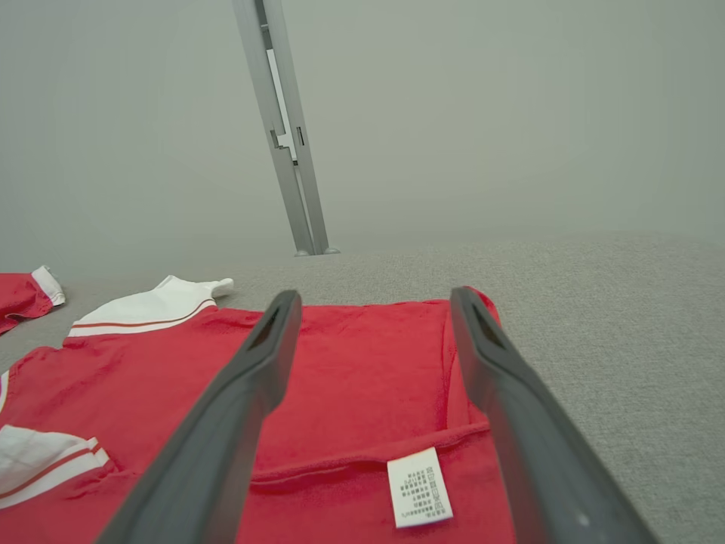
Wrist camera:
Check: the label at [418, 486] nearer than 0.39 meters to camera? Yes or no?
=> Yes
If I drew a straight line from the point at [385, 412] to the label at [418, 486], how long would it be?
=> 0.077 meters
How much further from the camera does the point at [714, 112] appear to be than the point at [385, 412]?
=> 0.410 meters
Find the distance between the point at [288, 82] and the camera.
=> 0.695 meters
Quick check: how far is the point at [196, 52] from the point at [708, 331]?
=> 0.837 meters
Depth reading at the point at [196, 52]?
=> 0.682 meters
